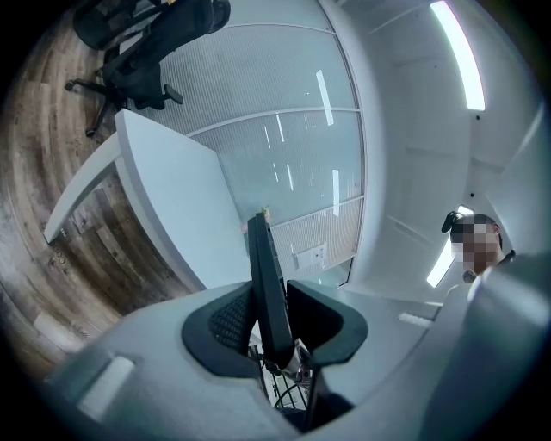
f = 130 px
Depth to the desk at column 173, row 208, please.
Its depth is about 26.4 cm.

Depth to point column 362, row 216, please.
Its depth is about 189.1 cm.

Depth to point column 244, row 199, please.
Its depth is about 130.3 cm.

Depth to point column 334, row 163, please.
Its depth is about 140.5 cm.

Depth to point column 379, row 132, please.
Its depth is about 138.1 cm.

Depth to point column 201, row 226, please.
Its depth is about 40.4 cm.

